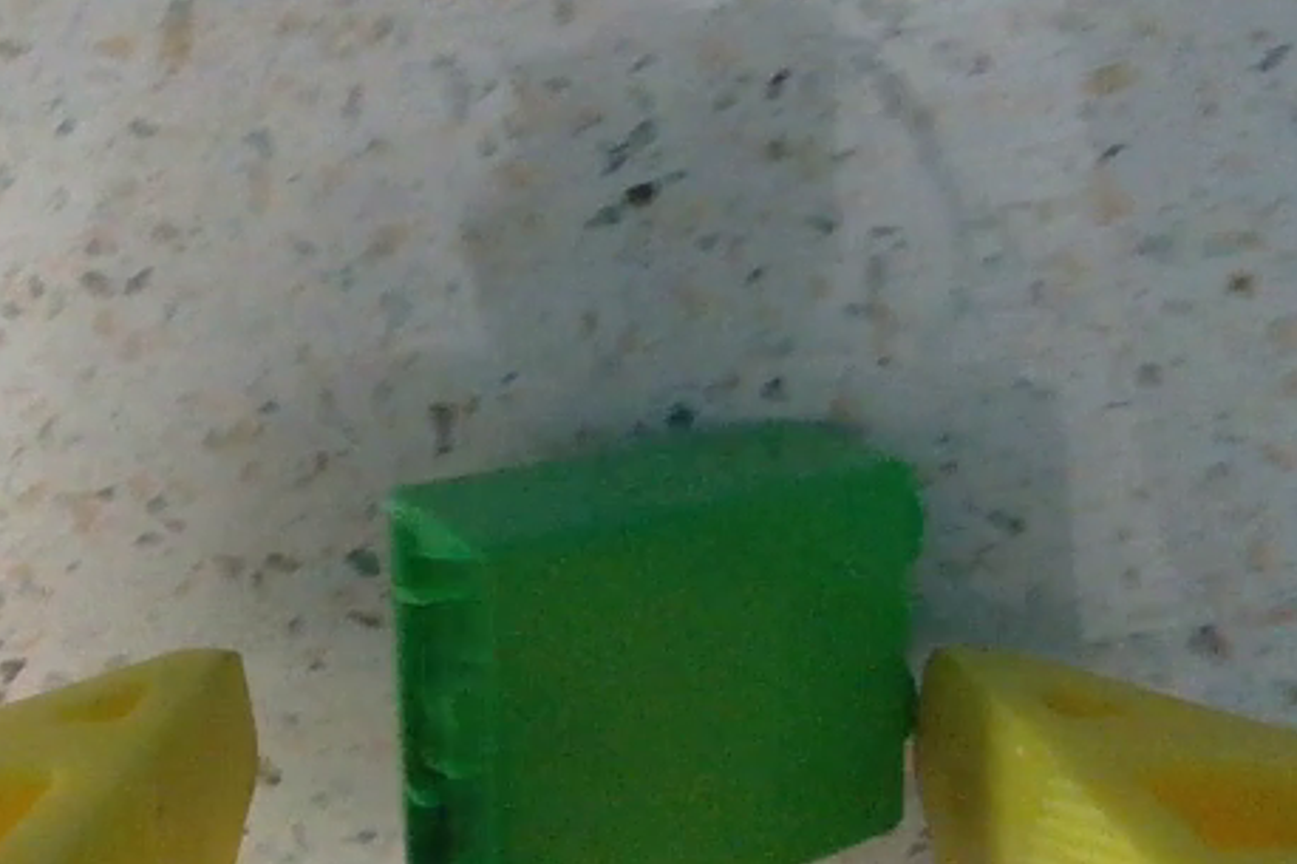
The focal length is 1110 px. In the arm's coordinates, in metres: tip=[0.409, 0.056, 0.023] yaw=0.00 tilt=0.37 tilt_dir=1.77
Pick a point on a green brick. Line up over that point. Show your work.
Green brick: pixel (652, 672)
Where the gripper would land: (581, 703)
Offset right in the image: about 0.007 m
Offset up in the image: about 0.007 m
Image right, in the arm's axes = (cos(yaw), sin(yaw)) = (cos(0.00), sin(0.00)) = (1.000, 0.000)
Image up, in the arm's axes = (-sin(yaw), cos(yaw)) = (0.000, 1.000)
Move = offset right * image right + offset up * image up = 0.007 * (1.000, 0.000) + 0.007 * (0.000, 1.000) = (0.007, 0.007) m
New position = tip + move = (0.409, 0.056) + (0.007, 0.007) = (0.416, 0.063) m
Distance to move = sqrt(0.007^2 + 0.007^2) = 0.010 m
Already lined up (within 0.02 m)? 0.010 < 0.02, so yes
